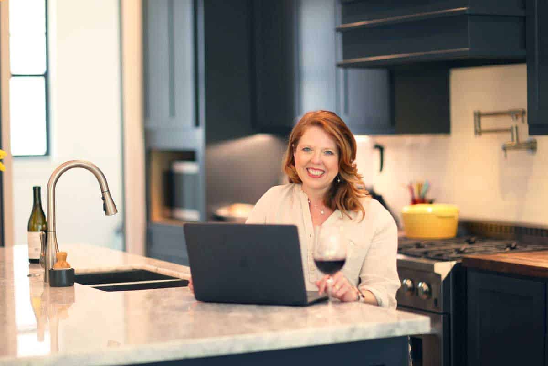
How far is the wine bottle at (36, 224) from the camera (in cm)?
352.3
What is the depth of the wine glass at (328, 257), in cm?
215.8
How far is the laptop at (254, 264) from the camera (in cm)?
216.6
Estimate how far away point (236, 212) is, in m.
5.250
